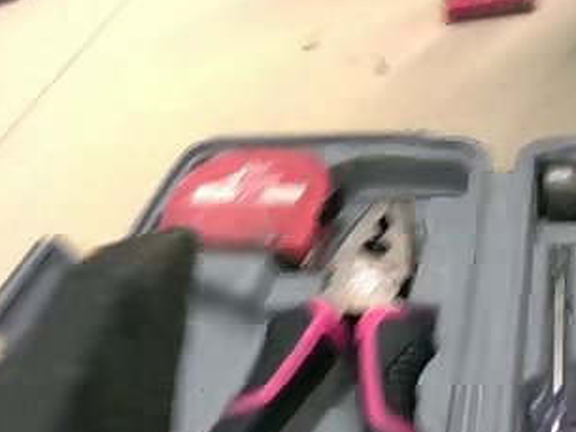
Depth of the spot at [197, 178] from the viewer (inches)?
11.2 in
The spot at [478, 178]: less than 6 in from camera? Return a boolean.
False
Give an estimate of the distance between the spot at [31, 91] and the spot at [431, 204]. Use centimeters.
32.5 cm
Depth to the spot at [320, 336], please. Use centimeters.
20.5 cm
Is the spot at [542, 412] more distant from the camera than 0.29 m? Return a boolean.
False
